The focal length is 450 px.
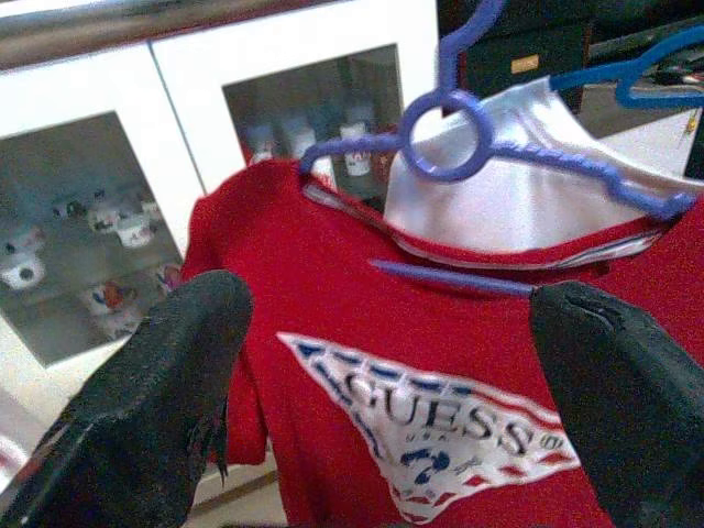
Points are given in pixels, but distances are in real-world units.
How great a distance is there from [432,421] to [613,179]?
192 millimetres

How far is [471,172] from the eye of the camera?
0.208 m

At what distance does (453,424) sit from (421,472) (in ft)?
0.218

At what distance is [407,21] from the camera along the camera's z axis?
0.575 m

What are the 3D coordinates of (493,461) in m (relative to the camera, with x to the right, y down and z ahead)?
(0.096, 0.138, 0.312)

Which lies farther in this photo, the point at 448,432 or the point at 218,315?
the point at 448,432

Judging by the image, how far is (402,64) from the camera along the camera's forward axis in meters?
0.599

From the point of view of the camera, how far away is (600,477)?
0.252ft

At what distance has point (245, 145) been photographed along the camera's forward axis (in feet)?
1.975

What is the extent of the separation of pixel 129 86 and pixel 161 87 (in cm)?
3.3

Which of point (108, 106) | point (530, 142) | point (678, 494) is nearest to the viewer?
point (678, 494)

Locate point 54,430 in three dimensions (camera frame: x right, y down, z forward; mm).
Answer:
(-39, 21, 57)

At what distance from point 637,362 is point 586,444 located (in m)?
0.021

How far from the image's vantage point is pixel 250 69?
0.535m

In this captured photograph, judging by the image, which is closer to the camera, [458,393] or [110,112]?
[458,393]

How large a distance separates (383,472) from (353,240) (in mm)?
211

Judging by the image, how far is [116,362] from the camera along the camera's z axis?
0.066 m

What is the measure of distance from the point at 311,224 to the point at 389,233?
4.7 centimetres

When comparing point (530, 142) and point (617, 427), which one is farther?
point (530, 142)

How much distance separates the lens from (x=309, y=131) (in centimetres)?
74.3

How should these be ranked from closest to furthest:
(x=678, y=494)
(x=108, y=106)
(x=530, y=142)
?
(x=678, y=494)
(x=530, y=142)
(x=108, y=106)

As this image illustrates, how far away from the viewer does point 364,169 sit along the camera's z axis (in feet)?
2.452

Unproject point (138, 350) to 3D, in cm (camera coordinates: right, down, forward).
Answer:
(-3.3, 1.3, 6.8)
